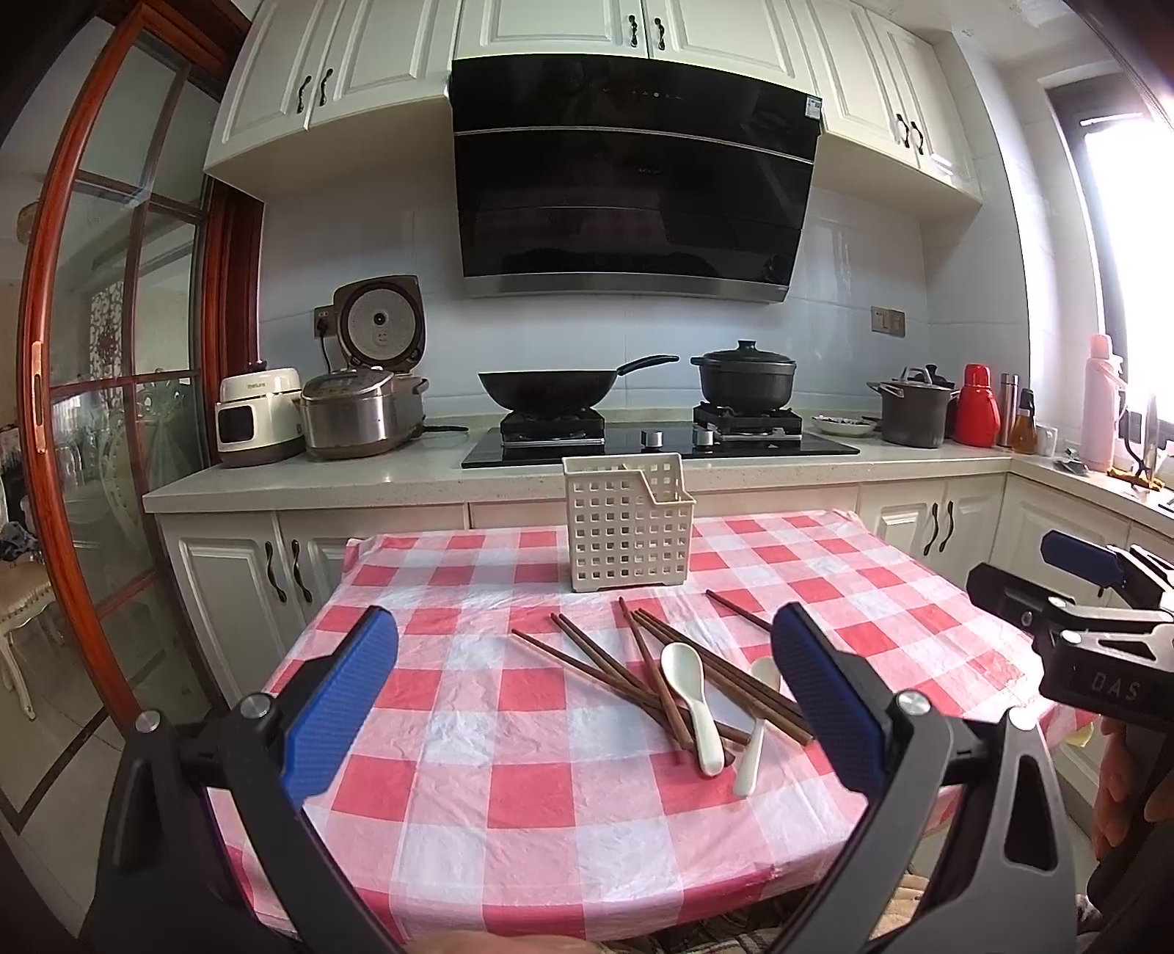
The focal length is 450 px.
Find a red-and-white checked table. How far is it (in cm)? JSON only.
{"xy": [514, 808], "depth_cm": 23.7}
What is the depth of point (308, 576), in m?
0.732
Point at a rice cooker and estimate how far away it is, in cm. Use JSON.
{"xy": [360, 412], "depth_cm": 85.6}
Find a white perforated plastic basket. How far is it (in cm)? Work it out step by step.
Position in the image: (628, 533)
Opposite edges: (567, 526), (693, 516)
Size in pixels = sqrt((693 - 567)**2 + (526 - 516)**2) = 126 px
Real size ~ 14.5 cm
Distance = focal length * real size / size in pixels = 450 * 14.5 / 126 = 51.8 cm
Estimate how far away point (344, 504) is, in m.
0.687
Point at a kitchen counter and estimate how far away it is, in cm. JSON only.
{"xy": [367, 478], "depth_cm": 72.1}
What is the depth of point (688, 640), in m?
0.406
